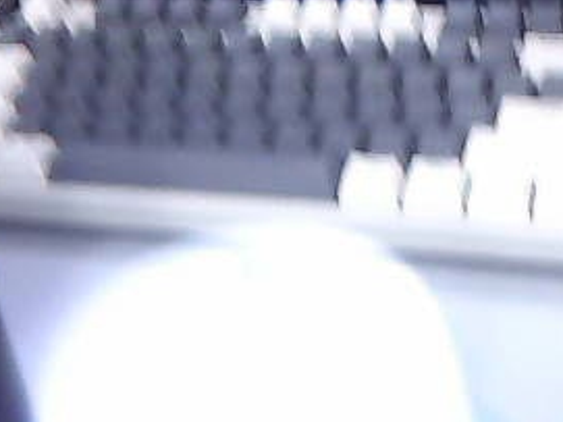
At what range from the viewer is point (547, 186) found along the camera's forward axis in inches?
12.96

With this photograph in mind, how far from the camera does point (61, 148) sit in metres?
0.40

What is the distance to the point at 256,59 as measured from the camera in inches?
16.31

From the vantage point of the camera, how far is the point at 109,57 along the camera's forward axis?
44.1 centimetres

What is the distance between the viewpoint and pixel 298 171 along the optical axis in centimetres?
36.1

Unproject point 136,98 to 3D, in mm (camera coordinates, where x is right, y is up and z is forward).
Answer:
(-62, 49, 418)

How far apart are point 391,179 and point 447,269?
0.04 m

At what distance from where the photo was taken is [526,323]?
329 mm

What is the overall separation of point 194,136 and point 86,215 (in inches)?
2.03

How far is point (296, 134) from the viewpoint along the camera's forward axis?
0.38 meters

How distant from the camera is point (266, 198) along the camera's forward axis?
1.188ft

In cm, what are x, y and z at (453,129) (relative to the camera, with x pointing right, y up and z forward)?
(6.6, 3.1, 35.9)

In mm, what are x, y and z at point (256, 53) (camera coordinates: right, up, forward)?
(-12, 70, 420)

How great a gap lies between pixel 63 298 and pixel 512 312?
6.62 inches

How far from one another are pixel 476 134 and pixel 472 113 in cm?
1.3

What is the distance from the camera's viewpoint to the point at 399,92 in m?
0.39
